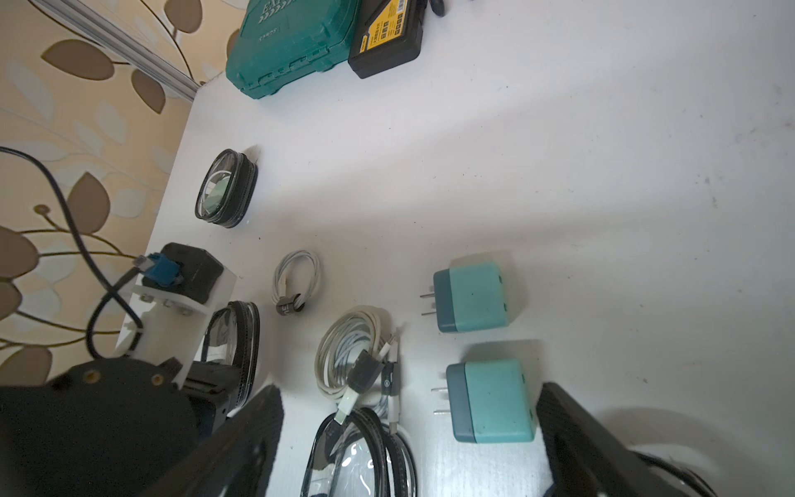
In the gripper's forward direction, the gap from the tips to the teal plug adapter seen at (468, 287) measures 9.6 centimetres.
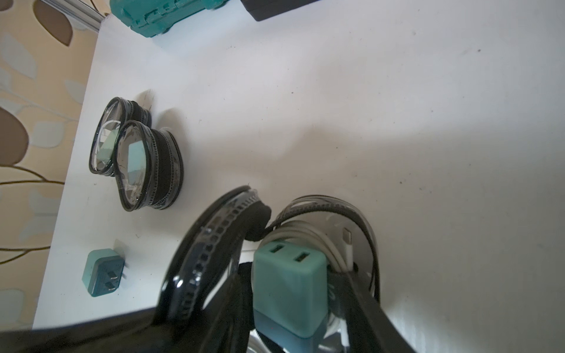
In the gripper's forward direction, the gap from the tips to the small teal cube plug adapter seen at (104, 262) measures 10.9 centimetres.
